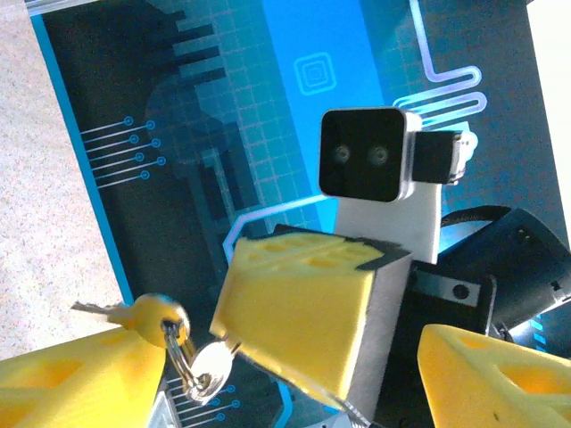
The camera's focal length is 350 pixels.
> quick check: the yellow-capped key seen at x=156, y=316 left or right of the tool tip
Left.
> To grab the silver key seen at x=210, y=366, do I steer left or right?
Left.
